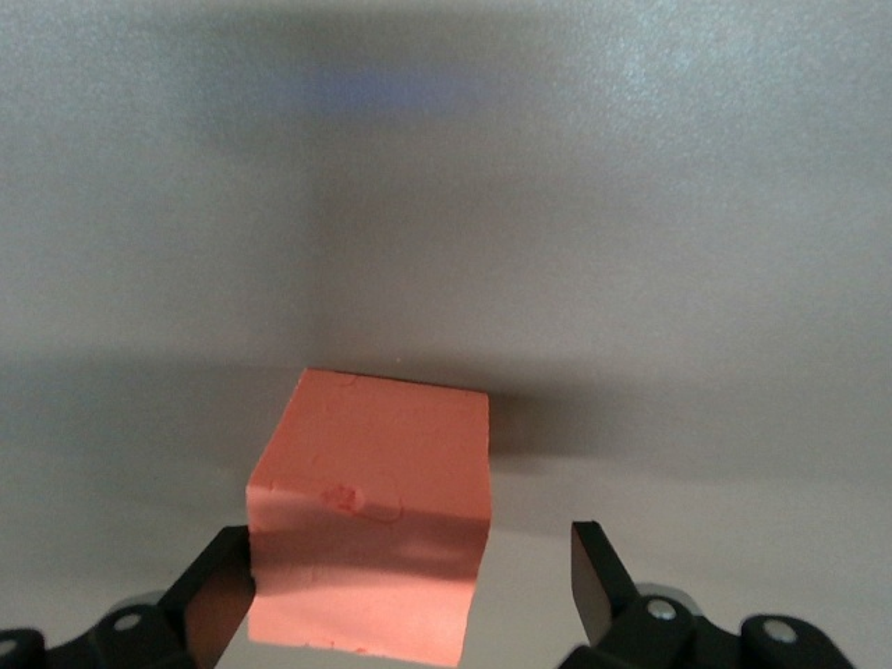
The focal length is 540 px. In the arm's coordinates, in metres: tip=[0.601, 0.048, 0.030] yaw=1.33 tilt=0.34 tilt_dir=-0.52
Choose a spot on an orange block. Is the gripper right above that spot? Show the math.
Orange block: at (372, 520)
Spot straight below the gripper: (414, 533)
Error right in the picture ≈ -0.006 m
Error up in the picture ≈ 0.025 m
Picture right, in the arm's axes = (cos(yaw), sin(yaw)) = (cos(1.33), sin(1.33)) = (0.238, 0.971)
Picture up, in the arm's axes = (-sin(yaw), cos(yaw)) = (-0.971, 0.238)
Move = error right × picture right + error up × picture up = -0.006 × (0.238, 0.971) + 0.025 × (-0.971, 0.238) = (-0.026, 0.000) m
New position = tip + move = (0.601, 0.048) + (-0.026, 0.000) = (0.575, 0.048) m
Length of the move = √((-0.026)² + 0.000²) = 0.026 m
Lined up (within 0.02 m)? 0.026 ≥ 0.02, so no
